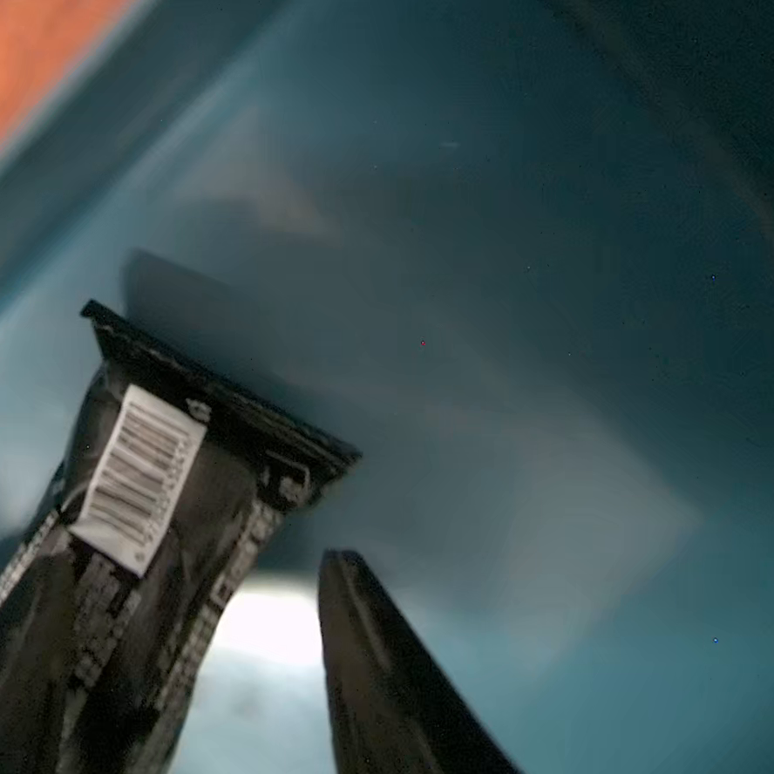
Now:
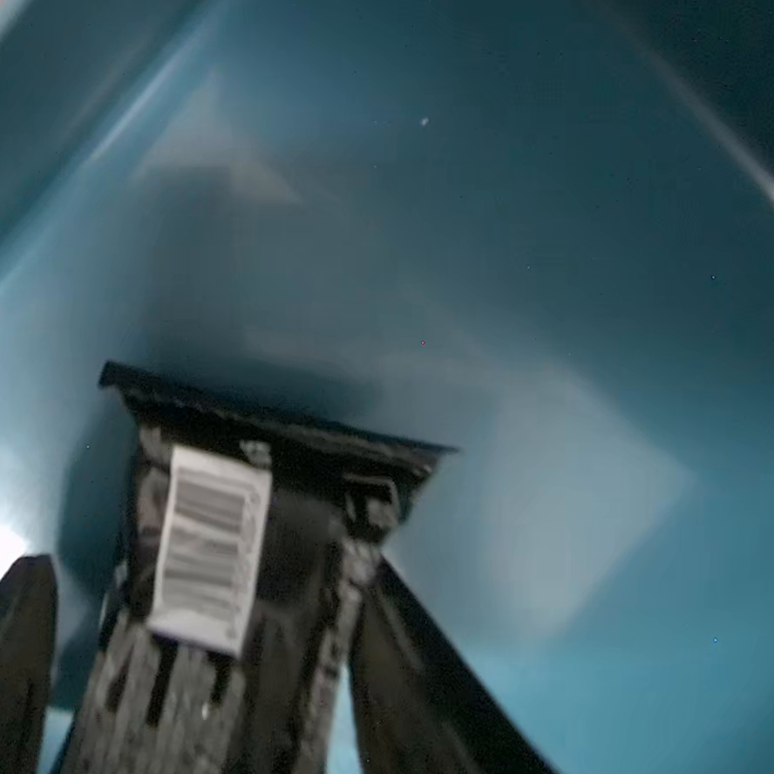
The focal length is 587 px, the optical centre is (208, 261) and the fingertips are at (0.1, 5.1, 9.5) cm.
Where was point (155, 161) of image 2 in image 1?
[198, 171]
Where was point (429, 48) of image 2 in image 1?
[452, 90]
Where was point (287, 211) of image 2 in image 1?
[308, 226]
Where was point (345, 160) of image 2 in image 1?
[368, 184]
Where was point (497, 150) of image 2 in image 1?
[509, 186]
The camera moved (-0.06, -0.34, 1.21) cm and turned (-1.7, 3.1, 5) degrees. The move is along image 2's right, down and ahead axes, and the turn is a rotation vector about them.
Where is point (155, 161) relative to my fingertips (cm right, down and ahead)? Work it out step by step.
In image 1: (198, 171)
Lens distortion: small
With the camera's turn undone = (198, 171) rotated by (1.7, -3.1, -5) degrees = (157, 155)
Parallax in y = 155 - 161 = -6 px, too small to triangulate
Estimated depth ≈ 10.3 cm
Right of the camera ≈ -0.9 cm
Down from the camera ≈ -1.6 cm
From the fingertips = (right, down, depth) - fingertips = (-0.9, -1.6, 10.3) - (0.1, 5.1, 9.5) = (-1.0, -6.7, 0.8) cm
Would closing now pinch that exact spot? no
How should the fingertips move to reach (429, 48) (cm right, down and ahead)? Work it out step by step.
In image 1: (452, 90)
Lens distortion: small, but non-square pixels can throw off triangulation
Estimated depth ≈ 10.5 cm
Right of the camera ≈ 4.0 cm
Down from the camera ≈ -3.6 cm
From the fingertips = (right, down, depth) - fingertips = (4.0, -3.6, 10.5) - (0.1, 5.1, 9.5) = (3.9, -8.7, 1.0) cm
Would closing now pinch that exact spot? no
